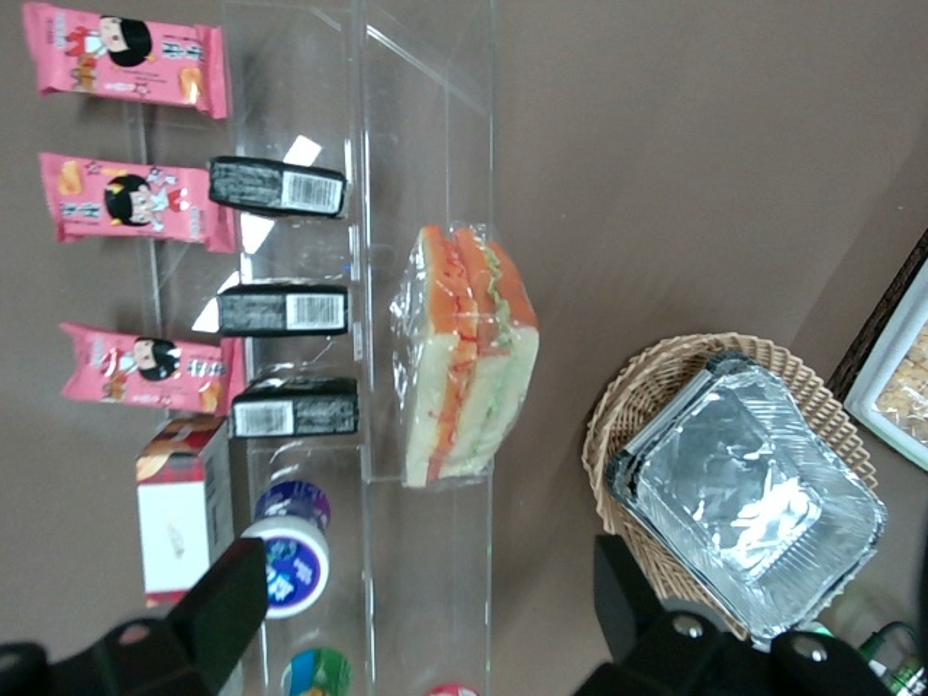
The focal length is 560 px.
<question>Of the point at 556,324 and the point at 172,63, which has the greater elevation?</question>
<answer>The point at 172,63.</answer>
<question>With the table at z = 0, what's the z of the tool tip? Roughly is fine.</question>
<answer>About 0.33 m.</answer>
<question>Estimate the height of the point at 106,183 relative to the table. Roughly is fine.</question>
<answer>About 0.07 m.</answer>
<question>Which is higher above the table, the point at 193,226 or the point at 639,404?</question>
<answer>The point at 193,226.</answer>
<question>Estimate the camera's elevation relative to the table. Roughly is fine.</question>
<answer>About 0.48 m.</answer>
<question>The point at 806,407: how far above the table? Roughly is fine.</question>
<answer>About 0.07 m.</answer>
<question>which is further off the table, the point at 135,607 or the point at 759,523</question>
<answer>The point at 759,523.</answer>
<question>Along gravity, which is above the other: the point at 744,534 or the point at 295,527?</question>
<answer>The point at 295,527.</answer>
